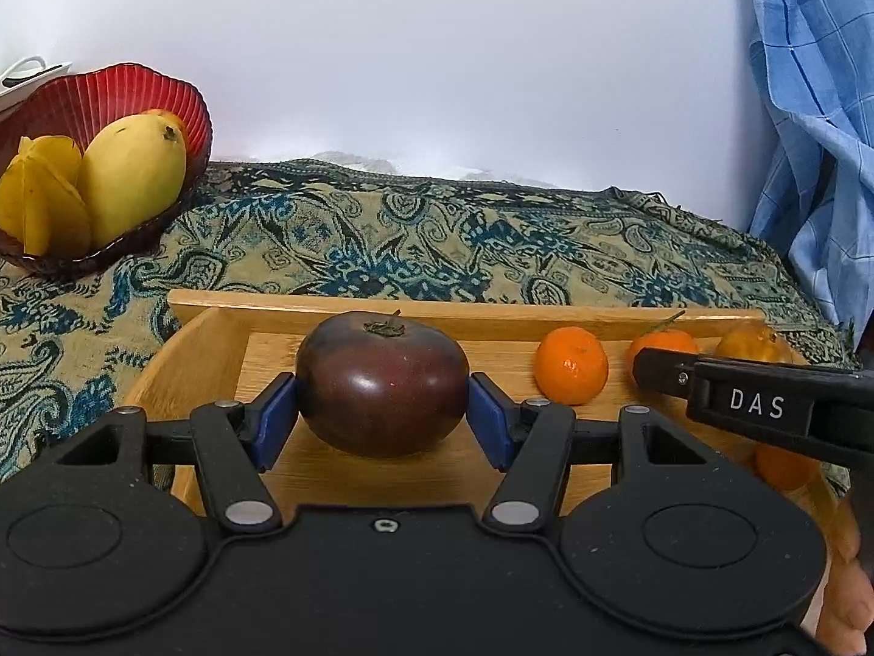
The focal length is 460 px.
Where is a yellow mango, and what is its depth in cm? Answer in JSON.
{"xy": [135, 180], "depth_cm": 26.0}
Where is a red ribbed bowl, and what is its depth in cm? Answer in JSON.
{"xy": [83, 95], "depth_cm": 34.2}
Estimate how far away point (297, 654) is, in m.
0.035
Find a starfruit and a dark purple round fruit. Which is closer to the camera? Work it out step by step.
Starfruit: pixel (44, 204), depth: about 22.0 cm
Dark purple round fruit: pixel (381, 384), depth: about 13.0 cm
Comparison: 13.0 < 22.0
Closer: dark purple round fruit
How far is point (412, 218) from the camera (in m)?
0.322
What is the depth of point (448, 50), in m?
0.457
